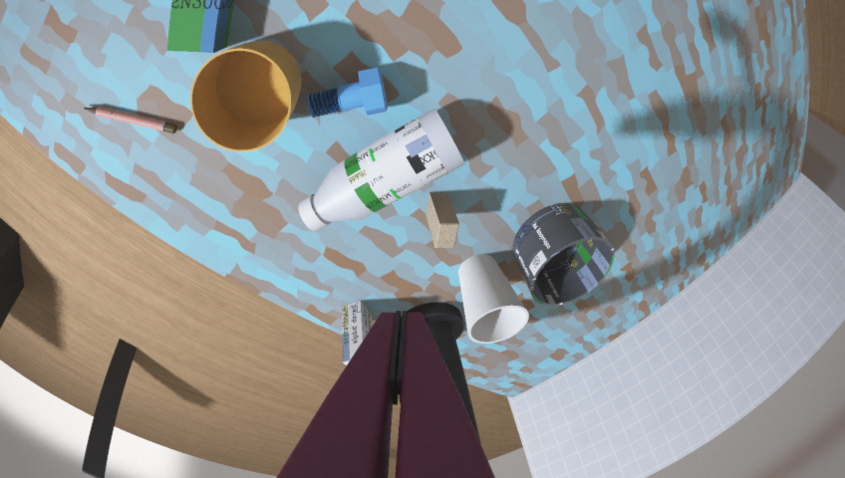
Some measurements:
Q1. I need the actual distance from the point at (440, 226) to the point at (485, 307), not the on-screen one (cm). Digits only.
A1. 9.7

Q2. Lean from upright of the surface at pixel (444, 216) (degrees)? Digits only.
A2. 0

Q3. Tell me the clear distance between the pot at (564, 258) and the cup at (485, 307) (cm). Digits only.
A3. 1.4

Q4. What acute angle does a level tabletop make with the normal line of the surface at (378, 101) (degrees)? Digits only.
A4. 89

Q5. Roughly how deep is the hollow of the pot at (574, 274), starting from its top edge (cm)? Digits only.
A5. 5.7

